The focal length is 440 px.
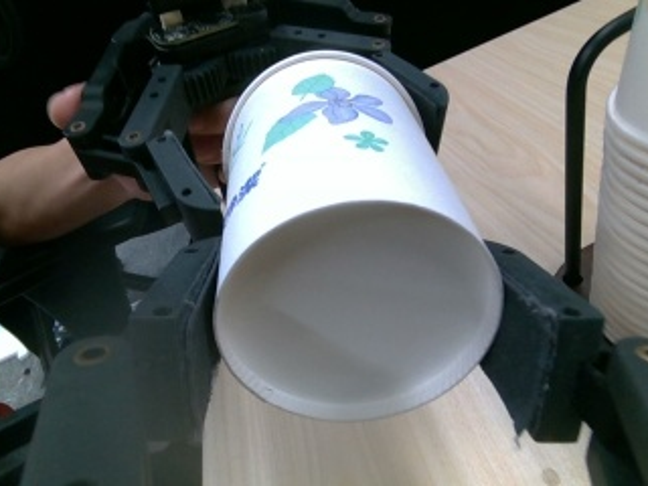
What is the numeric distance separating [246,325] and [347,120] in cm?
3.9

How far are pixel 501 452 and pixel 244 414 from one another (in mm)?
129

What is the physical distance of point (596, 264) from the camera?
187mm

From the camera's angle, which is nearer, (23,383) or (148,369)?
(148,369)

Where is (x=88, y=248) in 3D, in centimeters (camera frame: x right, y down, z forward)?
(-21.9, 0.5, 39.7)

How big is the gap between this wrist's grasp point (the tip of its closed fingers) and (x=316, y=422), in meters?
0.138

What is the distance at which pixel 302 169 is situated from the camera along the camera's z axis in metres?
0.067

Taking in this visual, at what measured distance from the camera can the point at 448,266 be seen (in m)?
0.066

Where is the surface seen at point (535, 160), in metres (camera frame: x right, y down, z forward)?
(0.149, -0.058, 0.316)

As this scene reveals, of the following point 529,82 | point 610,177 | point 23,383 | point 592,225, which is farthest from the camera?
point 23,383

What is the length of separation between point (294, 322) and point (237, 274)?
12 mm

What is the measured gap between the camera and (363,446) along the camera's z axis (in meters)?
0.205

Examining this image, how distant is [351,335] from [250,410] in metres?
0.191

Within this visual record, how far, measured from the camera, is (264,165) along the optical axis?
74 millimetres

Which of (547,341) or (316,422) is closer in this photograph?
(547,341)

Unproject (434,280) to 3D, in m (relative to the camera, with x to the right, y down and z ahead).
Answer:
(0.017, 0.006, 0.067)

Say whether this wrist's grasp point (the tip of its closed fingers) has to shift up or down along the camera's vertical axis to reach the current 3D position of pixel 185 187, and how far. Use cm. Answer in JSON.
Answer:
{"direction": "up", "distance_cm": 2.1}

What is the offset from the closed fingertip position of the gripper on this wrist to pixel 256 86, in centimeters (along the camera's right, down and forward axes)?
(-2.2, -4.7, 0.1)

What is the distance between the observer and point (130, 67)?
16.5cm

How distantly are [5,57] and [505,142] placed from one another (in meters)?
0.783

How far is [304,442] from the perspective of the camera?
0.216 metres

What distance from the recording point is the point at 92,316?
1.610 ft

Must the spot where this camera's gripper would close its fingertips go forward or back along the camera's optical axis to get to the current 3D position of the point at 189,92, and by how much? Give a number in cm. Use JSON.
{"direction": "forward", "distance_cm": 5.1}

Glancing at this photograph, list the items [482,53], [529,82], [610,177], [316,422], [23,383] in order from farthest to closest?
1. [23,383]
2. [482,53]
3. [529,82]
4. [316,422]
5. [610,177]

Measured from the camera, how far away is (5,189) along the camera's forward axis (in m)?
0.355

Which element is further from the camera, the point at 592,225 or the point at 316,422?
the point at 592,225
